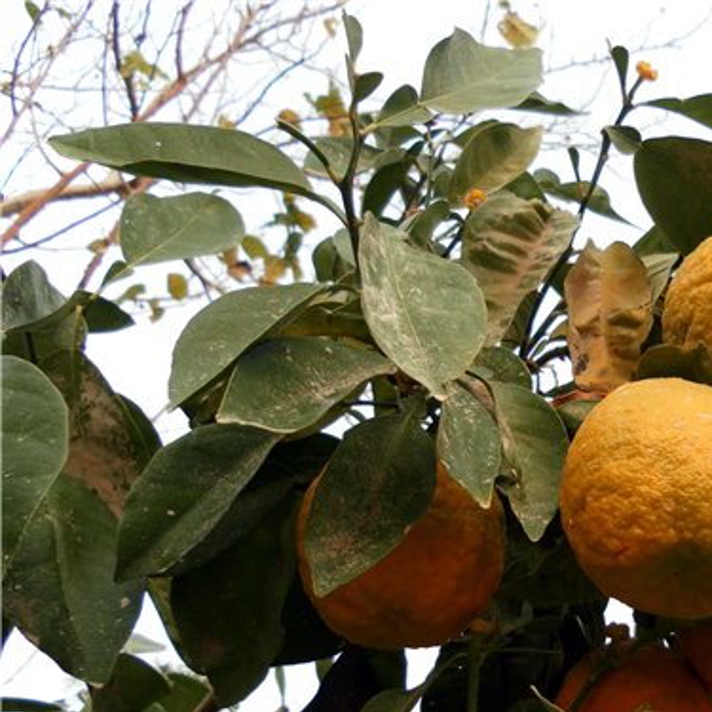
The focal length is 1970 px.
i need the depth for the sunlit leaf @ (x=420, y=306)
Report lengths in centimeters. Answer in a sentence. Answer: Measured from the camera, the sunlit leaf @ (x=420, y=306) is 63.1 cm away.
Camera distance of the green leaf @ (x=187, y=154) in centimeters? Answer in a sentence. Answer: In this image, the depth of the green leaf @ (x=187, y=154) is roughly 68.9 cm.
How wide is the yellowing leaf @ (x=608, y=316) where the fingers would close on it in centimeters? Answer in a sentence. Answer: In reality, the yellowing leaf @ (x=608, y=316) is 3.0 cm wide.
How wide should I open the fingers to get around the sunlit leaf @ (x=420, y=306) in centimeters? Answer in a sentence. Answer: The width across the sunlit leaf @ (x=420, y=306) works out to 3.7 cm.
Give an estimate of the overall length of the green leaf @ (x=187, y=154). Report lengths in centimeters. Answer in a sentence. Answer: Measured along its longest side, the green leaf @ (x=187, y=154) is about 8.9 cm.
